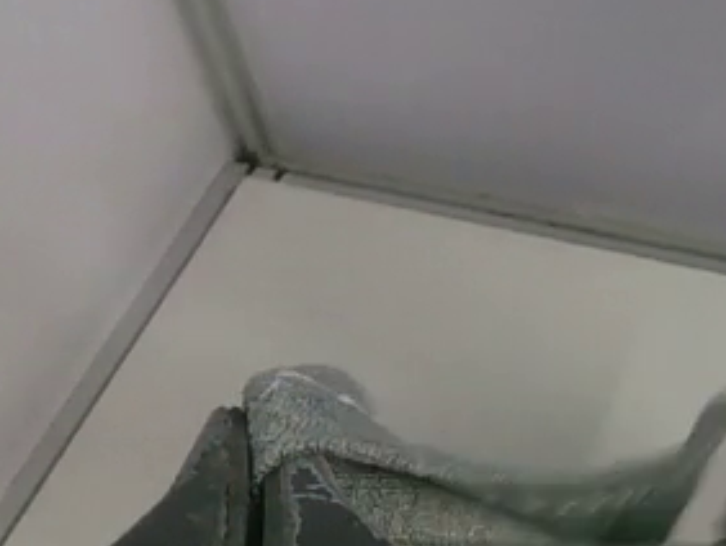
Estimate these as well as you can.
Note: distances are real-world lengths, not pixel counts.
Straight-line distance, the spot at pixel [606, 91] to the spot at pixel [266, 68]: 27.5 centimeters.
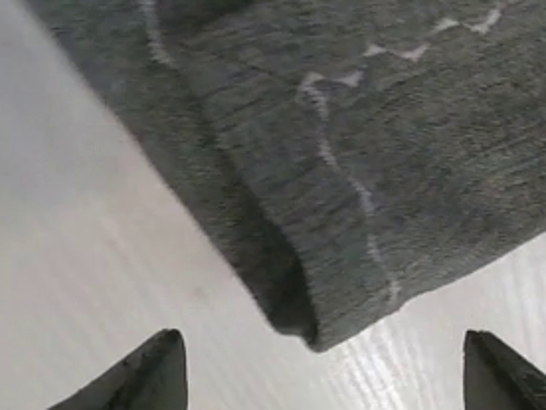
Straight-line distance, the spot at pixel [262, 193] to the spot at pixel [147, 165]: 2.6 centimeters.
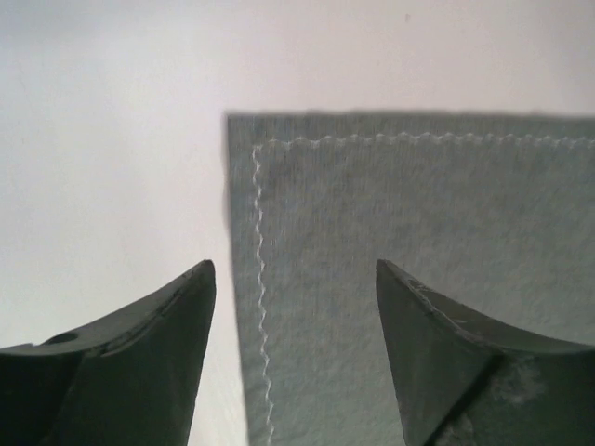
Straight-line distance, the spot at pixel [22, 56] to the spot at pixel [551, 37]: 44.4 centimeters.
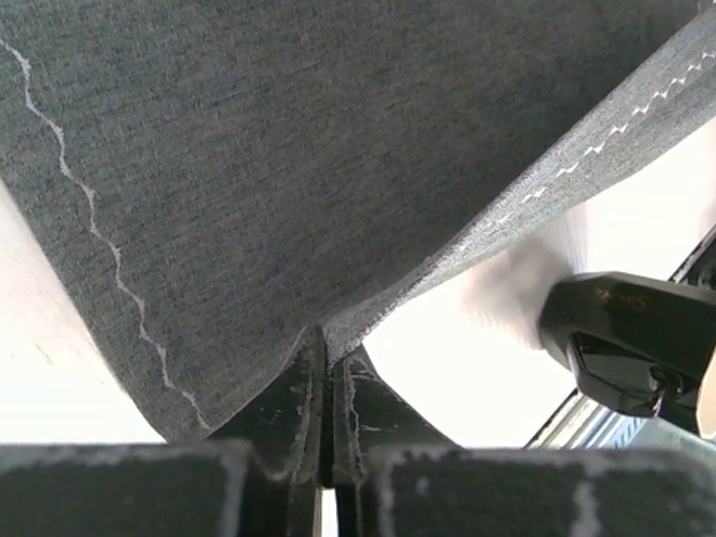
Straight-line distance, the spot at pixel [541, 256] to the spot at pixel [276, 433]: 33.2 centimeters.
